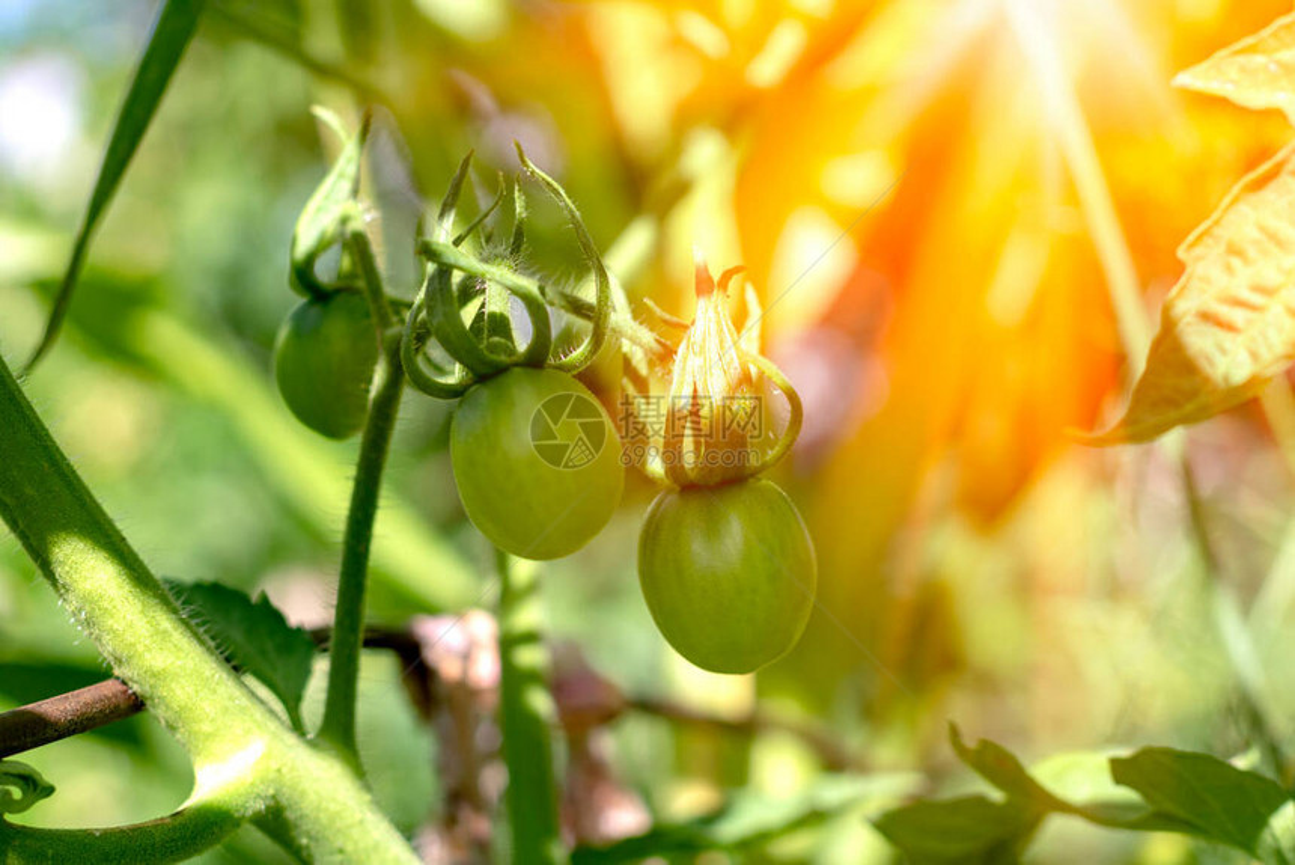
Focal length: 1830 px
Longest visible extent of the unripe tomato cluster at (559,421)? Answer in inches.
3.0
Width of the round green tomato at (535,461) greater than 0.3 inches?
yes
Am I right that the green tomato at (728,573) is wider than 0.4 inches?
yes
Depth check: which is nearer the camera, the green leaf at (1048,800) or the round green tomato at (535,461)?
round green tomato
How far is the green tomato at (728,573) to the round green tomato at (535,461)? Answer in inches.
1.1
